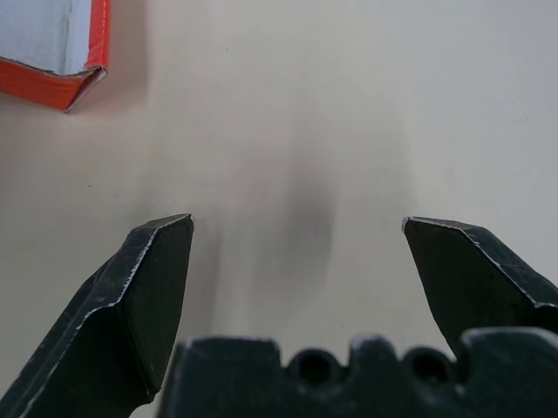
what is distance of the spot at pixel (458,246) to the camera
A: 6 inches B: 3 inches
B
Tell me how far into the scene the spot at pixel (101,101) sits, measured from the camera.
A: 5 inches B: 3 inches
A
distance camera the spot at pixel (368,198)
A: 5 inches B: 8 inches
A
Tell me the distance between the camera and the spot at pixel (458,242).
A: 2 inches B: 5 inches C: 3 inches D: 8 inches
C
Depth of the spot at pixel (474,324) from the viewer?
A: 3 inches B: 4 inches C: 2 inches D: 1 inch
A
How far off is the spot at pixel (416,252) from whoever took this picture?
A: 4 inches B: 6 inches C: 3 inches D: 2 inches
A
